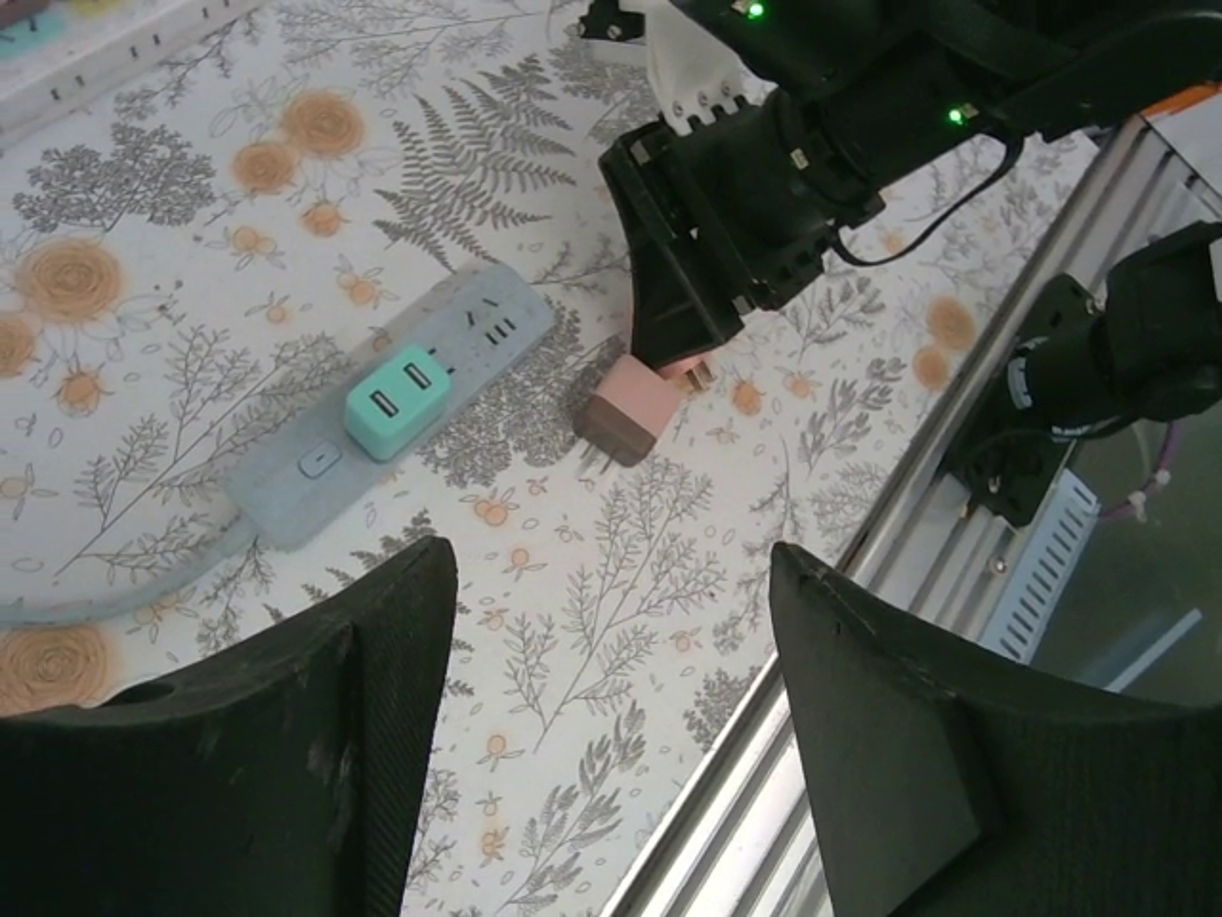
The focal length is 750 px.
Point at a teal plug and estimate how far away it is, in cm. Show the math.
Location: (401, 400)
Opposite edges: (356, 438), (439, 365)
Size in pixels = sqrt((439 - 356)^2 + (438 - 365)^2) = 111 px
Real size: about 4.6 cm
Depth = focal length * real size / size in pixels = 750 * 4.6 / 111 = 31.1 cm
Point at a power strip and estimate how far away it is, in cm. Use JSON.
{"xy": [312, 469], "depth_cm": 32.7}
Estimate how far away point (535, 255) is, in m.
0.420
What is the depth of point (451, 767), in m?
0.343
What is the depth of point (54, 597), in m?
0.310
